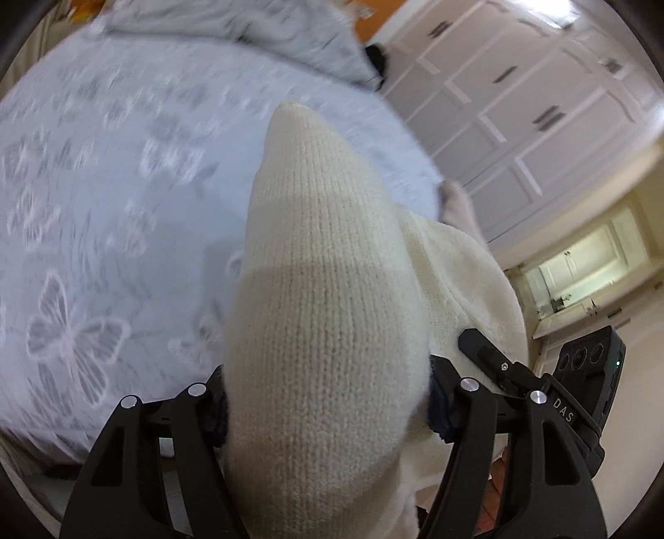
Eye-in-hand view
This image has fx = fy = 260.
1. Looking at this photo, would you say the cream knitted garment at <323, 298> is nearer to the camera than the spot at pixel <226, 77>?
Yep
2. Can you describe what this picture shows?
A black gripper holds up a cream knitted garment in front of a bed with pale butterfly-patterned bedding, with white panelled cabinets to the right.
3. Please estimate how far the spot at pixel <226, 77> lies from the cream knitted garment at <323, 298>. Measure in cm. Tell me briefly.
76.3 cm or so.
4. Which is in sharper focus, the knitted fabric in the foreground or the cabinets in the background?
The knitted fabric
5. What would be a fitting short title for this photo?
Gripper holding cream knitwear
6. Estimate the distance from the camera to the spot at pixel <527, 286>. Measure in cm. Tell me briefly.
Maybe 288.9 cm.
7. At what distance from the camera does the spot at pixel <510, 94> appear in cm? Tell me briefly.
Close to 108.8 cm.
